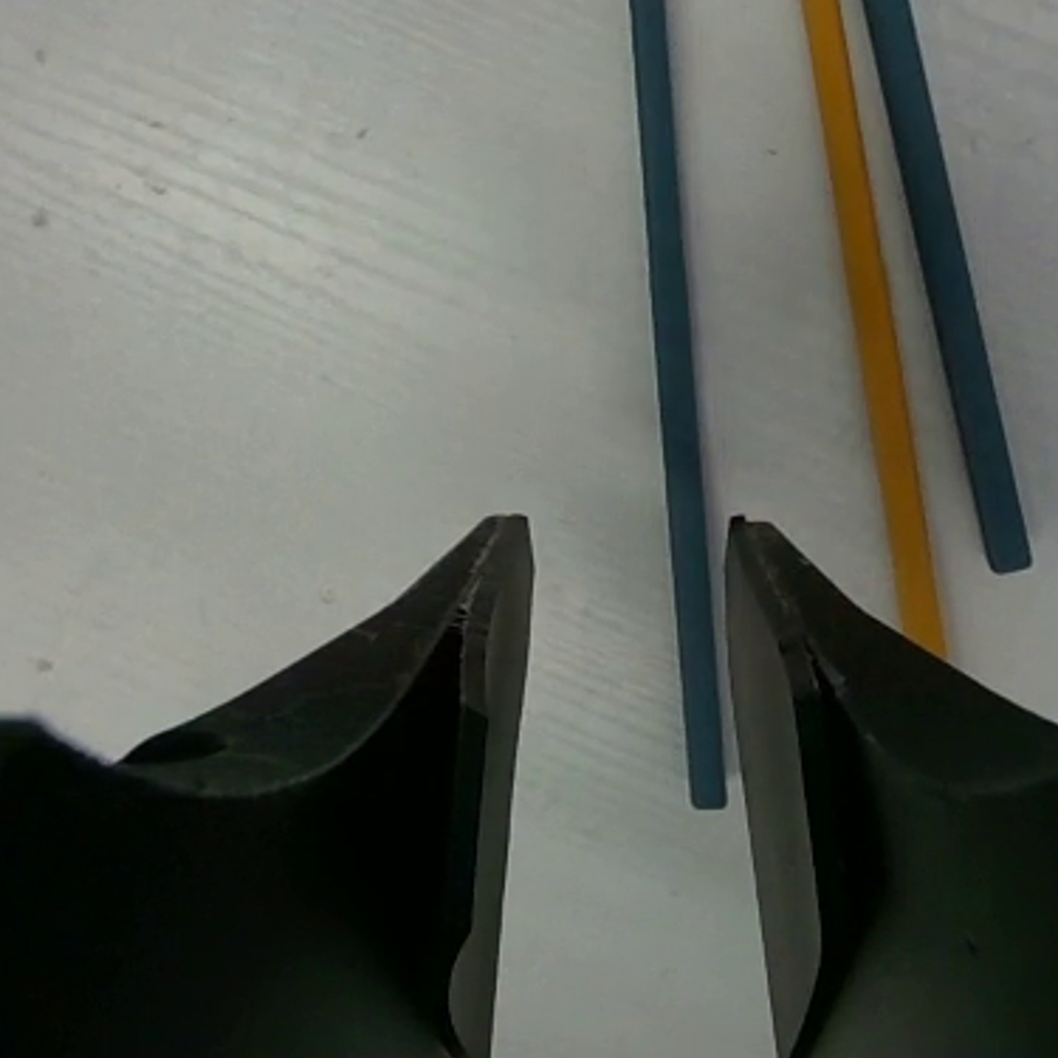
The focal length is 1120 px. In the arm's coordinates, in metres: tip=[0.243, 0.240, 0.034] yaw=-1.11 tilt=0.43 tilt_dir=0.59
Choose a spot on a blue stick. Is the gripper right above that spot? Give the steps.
Blue stick: pixel (672, 328)
Where the gripper would land: (636, 442)
Error right in the picture ≈ 0.005 m
Error up in the picture ≈ 0.020 m
Picture right, in the arm's axes = (cos(yaw), sin(yaw)) = (cos(-1.11), sin(-1.11)) = (0.445, -0.896)
Picture up, in the arm's axes = (-sin(yaw), cos(yaw)) = (0.896, 0.445)
Move = error right × picture right + error up × picture up = 0.005 × (0.445, -0.896) + 0.020 × (0.896, 0.445) = (0.020, 0.004) m
Goal = tip + move = (0.243, 0.240) + (0.020, 0.004) = (0.263, 0.244) m
Length of the move = √(0.020² + 0.004²) = 0.02040 m
Lined up (within 0.02 m)? 0.02040 ≥ 0.02, so no
